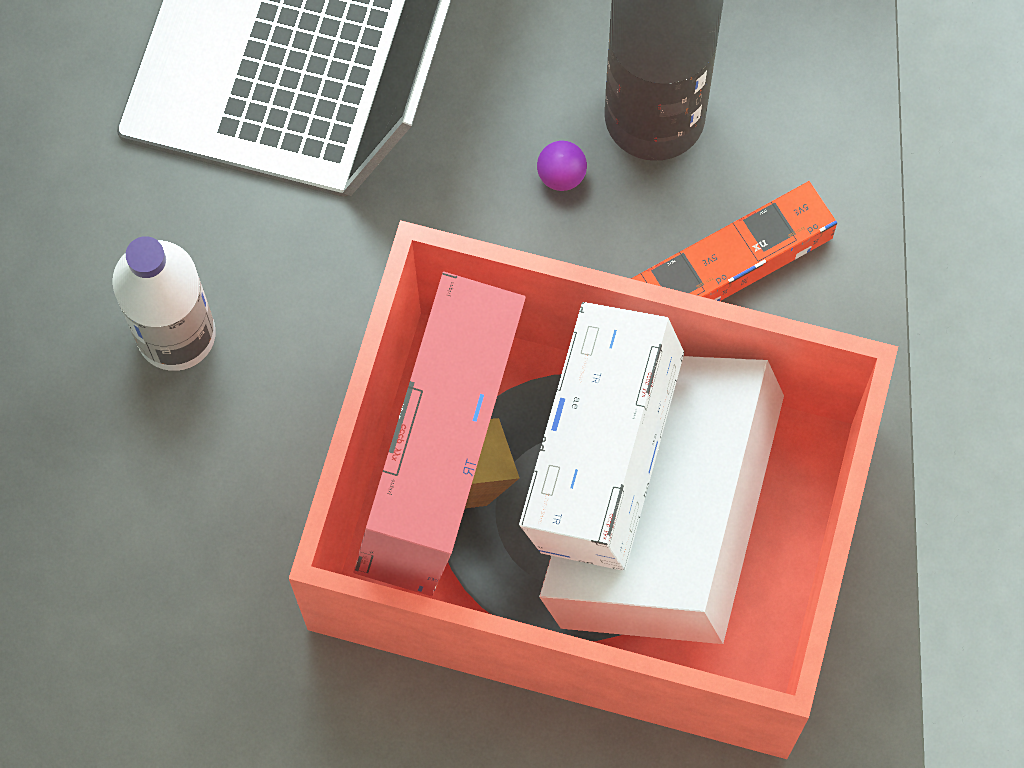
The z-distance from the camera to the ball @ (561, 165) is 2.16 m.
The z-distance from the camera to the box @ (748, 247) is 2.14 m.
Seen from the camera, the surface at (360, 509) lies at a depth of 2.10 m.
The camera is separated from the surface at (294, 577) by 1.92 m.
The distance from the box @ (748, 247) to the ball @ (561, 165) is 0.17 m.
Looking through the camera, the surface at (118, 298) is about 2.03 m away.
